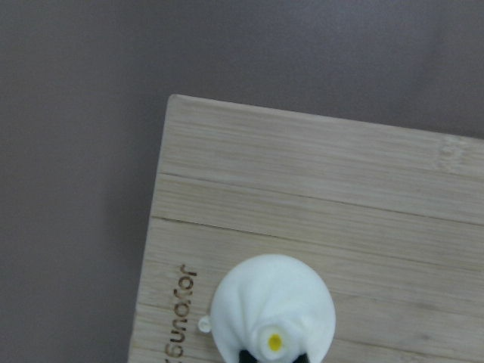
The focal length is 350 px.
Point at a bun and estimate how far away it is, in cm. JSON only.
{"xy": [273, 314], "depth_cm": 14.4}
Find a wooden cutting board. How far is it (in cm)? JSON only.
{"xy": [318, 173], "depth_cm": 17.8}
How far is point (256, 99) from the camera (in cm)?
19.2
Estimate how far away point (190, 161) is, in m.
0.181
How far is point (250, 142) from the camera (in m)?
0.180
